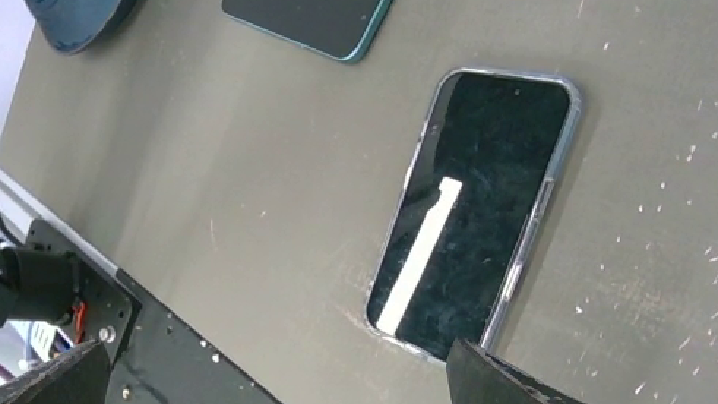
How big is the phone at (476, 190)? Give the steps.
Actual span ~ 14.8 cm
Endpoints: (420, 349), (519, 72)
Span in the image = sqrt((519 - 420)**2 + (349 - 72)**2) = 294 px
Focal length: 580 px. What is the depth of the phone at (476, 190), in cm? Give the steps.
Depth = focal length * actual span / span in the image = 580 * 14.8 / 294 = 29.2 cm
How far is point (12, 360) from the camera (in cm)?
58.7
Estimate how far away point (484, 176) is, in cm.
28.8
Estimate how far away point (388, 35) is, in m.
0.344
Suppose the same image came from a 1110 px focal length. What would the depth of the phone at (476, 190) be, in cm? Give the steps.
Depth = focal length * actual span / span in the image = 1110 * 14.8 / 294 = 55.9 cm
